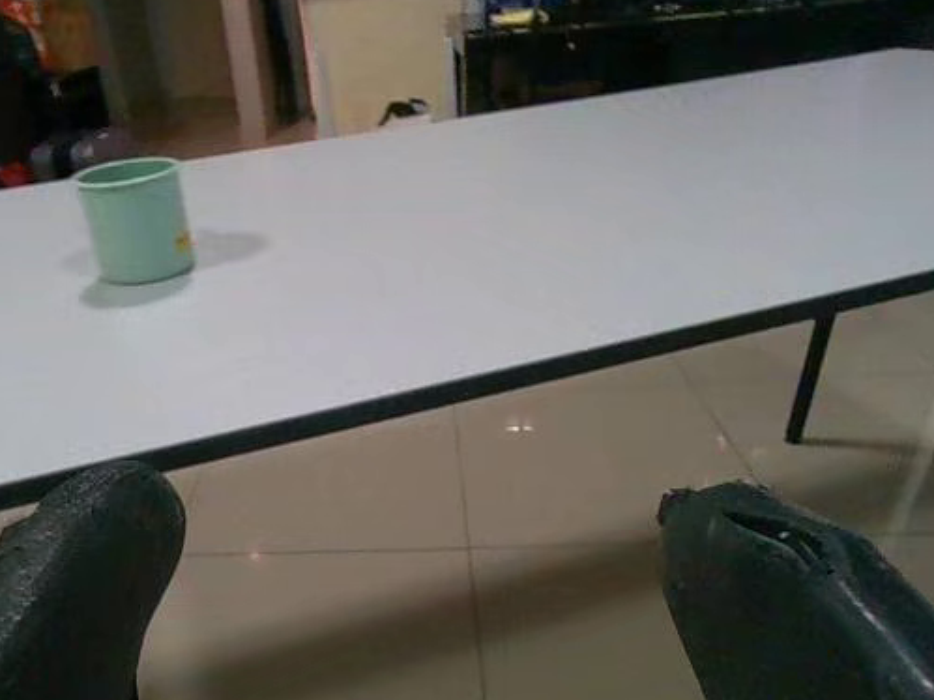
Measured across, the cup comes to 6.4 cm.
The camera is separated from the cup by 50.1 cm.
